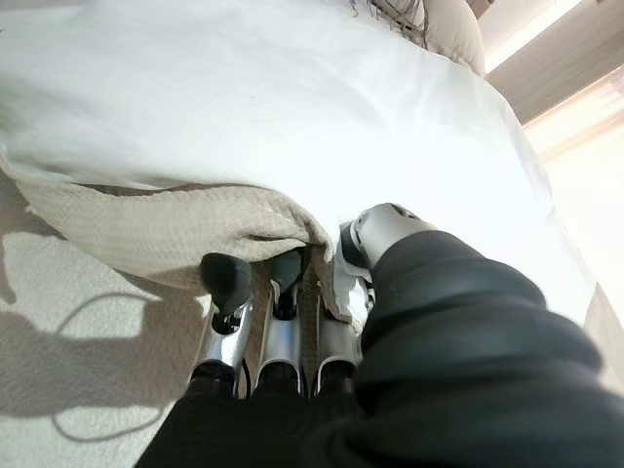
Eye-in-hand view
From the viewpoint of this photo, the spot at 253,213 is 11.7 cm away.
